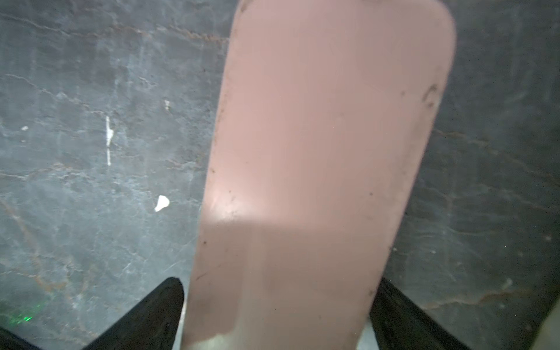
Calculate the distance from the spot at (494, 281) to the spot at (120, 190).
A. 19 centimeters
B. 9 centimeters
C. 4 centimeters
A. 19 centimeters
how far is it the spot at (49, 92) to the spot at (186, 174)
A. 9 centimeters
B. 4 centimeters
A. 9 centimeters
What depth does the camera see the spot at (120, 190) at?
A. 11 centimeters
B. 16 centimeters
A. 11 centimeters
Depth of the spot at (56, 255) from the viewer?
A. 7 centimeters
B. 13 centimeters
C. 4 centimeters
B. 13 centimeters
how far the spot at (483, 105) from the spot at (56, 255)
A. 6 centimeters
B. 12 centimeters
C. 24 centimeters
C. 24 centimeters
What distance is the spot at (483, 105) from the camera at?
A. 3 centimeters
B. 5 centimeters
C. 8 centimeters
C. 8 centimeters
